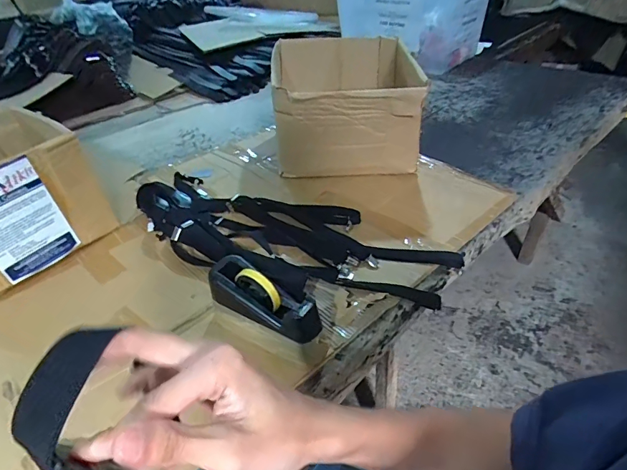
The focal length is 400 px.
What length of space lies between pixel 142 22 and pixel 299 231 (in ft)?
5.797

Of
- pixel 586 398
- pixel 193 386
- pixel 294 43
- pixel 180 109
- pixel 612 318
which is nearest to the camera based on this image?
pixel 193 386

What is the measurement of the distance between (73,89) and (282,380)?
144.4cm

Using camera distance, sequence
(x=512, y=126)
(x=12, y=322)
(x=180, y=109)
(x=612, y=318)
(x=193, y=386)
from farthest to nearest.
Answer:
(x=612, y=318)
(x=180, y=109)
(x=512, y=126)
(x=12, y=322)
(x=193, y=386)

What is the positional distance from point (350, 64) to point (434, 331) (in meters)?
1.077

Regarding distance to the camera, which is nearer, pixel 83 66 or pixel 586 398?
pixel 586 398

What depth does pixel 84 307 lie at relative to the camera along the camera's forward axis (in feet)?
2.485

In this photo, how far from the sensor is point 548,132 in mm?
1245

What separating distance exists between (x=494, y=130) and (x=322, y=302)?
89.2 cm

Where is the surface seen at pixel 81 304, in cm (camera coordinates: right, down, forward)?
(-43.9, 13.1, 76.3)

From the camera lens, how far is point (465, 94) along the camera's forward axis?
1.561 meters

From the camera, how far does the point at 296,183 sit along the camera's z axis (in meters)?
1.024

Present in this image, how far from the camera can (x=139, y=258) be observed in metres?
0.831

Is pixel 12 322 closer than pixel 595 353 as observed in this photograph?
Yes

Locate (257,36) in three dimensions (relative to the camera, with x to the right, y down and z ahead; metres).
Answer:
(-0.264, -0.937, 1.907)

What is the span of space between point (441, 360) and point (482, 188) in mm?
792

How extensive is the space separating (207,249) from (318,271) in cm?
23.3

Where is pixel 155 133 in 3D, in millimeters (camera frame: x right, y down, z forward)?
(-523, -337, 1339)

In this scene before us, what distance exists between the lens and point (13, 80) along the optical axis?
1612mm

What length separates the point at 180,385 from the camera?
0.700 ft

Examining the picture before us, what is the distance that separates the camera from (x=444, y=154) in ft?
4.075

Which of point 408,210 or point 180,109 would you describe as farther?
point 180,109

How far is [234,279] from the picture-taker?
640 millimetres
